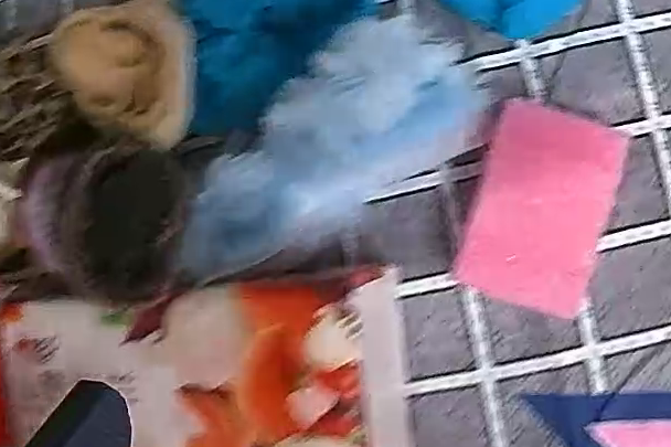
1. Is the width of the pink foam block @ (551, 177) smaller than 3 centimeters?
no
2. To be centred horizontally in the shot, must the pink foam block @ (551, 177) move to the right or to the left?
left
